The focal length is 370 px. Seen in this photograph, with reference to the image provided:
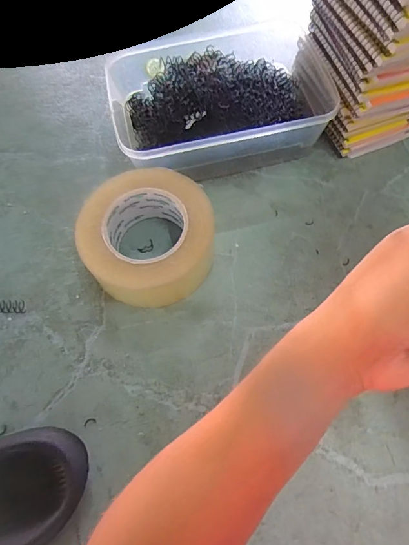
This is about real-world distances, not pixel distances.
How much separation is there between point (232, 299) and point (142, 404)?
0.13 meters

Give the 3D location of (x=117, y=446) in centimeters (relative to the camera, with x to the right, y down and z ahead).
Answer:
(-7.5, 15.0, 32.0)

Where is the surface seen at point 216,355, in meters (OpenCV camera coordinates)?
(0.011, 0.078, 0.347)

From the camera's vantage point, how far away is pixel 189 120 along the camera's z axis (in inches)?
16.04

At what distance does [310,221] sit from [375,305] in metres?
0.27

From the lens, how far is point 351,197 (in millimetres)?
414

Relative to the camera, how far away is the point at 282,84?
1.510 feet

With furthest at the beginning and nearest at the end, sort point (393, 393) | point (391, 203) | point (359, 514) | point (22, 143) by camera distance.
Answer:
point (22, 143), point (391, 203), point (393, 393), point (359, 514)

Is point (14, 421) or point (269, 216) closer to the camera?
point (14, 421)

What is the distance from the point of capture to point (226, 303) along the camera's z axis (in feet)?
1.21

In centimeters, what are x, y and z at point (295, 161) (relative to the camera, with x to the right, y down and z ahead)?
(10.7, -13.2, 43.9)

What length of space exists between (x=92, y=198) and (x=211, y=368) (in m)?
0.20

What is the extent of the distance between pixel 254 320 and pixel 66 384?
0.19m

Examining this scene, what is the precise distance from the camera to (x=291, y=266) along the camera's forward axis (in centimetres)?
38.4

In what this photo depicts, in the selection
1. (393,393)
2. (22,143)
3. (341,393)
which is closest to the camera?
(341,393)

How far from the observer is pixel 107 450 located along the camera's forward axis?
319 mm

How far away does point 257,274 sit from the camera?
1.250 ft

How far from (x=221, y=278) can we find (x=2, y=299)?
8.94 inches

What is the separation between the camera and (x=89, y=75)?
51.6 centimetres

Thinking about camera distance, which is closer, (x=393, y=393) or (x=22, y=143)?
(x=393, y=393)

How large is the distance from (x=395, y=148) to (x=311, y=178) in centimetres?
11.4

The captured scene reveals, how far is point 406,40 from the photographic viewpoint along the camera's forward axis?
1.052 feet

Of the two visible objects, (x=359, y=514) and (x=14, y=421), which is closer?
(x=359, y=514)
